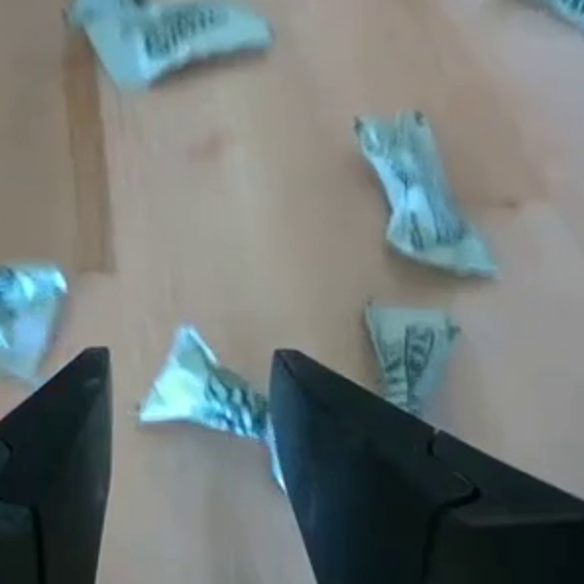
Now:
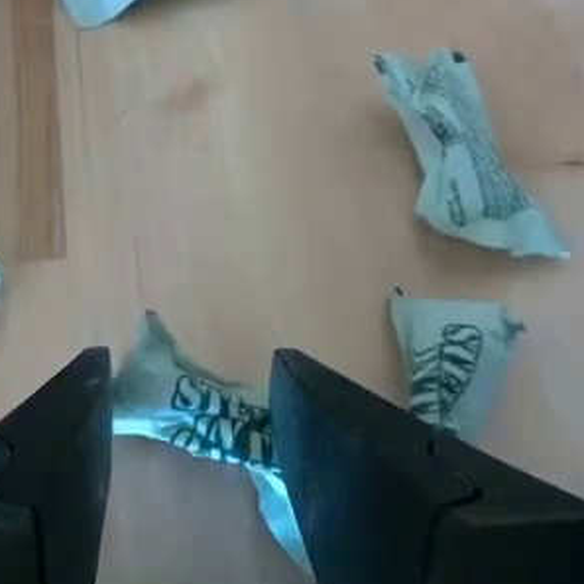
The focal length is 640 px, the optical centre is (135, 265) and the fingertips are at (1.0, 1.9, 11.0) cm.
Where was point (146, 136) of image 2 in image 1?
[177, 178]
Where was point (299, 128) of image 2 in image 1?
[295, 173]
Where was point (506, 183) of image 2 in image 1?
[453, 217]
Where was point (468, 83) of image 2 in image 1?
[426, 141]
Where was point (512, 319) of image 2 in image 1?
[452, 323]
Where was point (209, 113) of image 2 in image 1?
[225, 160]
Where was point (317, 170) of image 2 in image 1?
[309, 206]
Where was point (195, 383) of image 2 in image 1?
[220, 377]
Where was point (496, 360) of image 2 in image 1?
[442, 354]
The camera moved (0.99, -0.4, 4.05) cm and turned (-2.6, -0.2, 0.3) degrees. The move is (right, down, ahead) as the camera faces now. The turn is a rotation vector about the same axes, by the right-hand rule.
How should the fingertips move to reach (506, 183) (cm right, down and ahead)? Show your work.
In image 1: (453, 217)
Lens distortion: small
With the camera's turn undone = (453, 217) rotated by (2.6, 0.2, -0.3) degrees = (457, 186)
Disparity in x = 457 - 506 = -49 px
Pixels from centre = 457 - 135 = 322 px
Depth = (focal length * move right - pixels from centre * move ahead) / disparity = (640 * 0.99 - 322 * 4.05) / (-49) = (633.6 - 1304.1) / (-49) = -670.5 / (-49) = 13.7 cm
Right of the camera = (x - centre x) * depth / focal length = (506 - 135) * 13.7 / 640 = 7.9 cm
Down from the camera = (y - centre y) * depth / focal length = (183 - 265) * 13.7 / 640 = -1.8 cm
Offset = (right, down, depth) - fingertips = (7.9, -1.8, 13.7) - (1.0, 1.9, 11.0) = (6.9, -3.7, 2.7) cm
Would the fingertips close on that exact spot? no
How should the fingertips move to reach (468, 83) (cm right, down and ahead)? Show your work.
In image 1: (426, 141)
Lens distortion: small
With the camera's turn undone = (426, 141) rotated by (2.6, 0.2, -0.3) degrees = (431, 109)
Disparity in x = 431 - 468 = -37 px
Pixels from centre = 431 - 135 = 296 px
Depth = (focal length * move right - pixels from centre * move ahead) / disparity = (640 * 0.99 - 296 * 4.05) / (-37) = (633.6 - 1198.8) / (-37) = -565.2 / (-37) = 15.3 cm
Right of the camera = (x - centre x) * depth / focal length = (468 - 135) * 15.3 / 640 = 8.0 cm
Down from the camera = (y - centre y) * depth / focal length = (83 - 265) * 15.3 / 640 = -4.4 cm
Offset = (right, down, depth) - fingertips = (8.0, -4.4, 15.3) - (1.0, 1.9, 11.0) = (7.0, -6.3, 4.3) cm
Would the fingertips close on that exact spot? no
